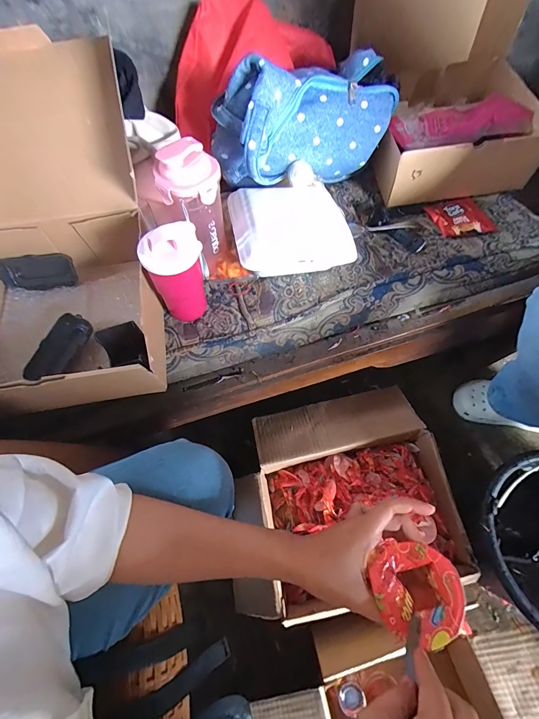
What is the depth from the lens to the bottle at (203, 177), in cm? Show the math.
Edge pixels: (180, 138), (219, 279)
Real size across the line of sight: about 21.6 cm
Apparent size = sqrt((219 - 180)^2 + (279 - 138)^2) = 146 px
Focal length: about 330 px
Distance from the camera = focal length * real size / apparent size = 330 * 21.6 / 146 = 48.8 cm
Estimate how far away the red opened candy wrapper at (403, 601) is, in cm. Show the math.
Edge pixels: (427, 545), (427, 651)
Real size across the line of sight: about 9.2 cm
Apparent size = 651 - 545 = 106 px
Distance from the camera = focal length * real size / apparent size = 330 * 9.2 / 106 = 28.6 cm
